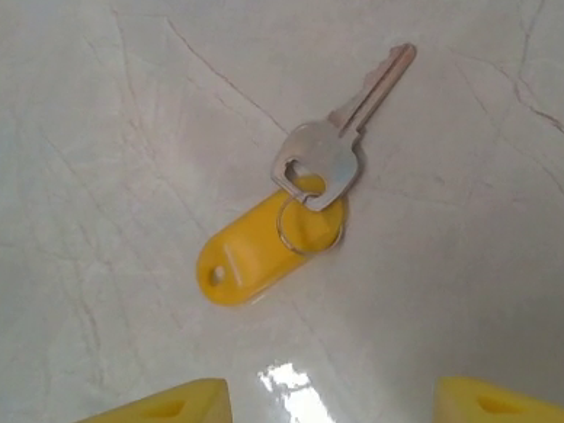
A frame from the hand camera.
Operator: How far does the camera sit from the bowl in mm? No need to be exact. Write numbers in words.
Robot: Bowl not visible.
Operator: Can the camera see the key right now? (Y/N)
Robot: Y.
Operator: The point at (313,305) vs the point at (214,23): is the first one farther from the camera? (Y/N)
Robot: N.
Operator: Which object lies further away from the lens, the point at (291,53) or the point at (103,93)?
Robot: The point at (103,93).
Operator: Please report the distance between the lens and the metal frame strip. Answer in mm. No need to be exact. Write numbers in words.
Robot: Not in view.
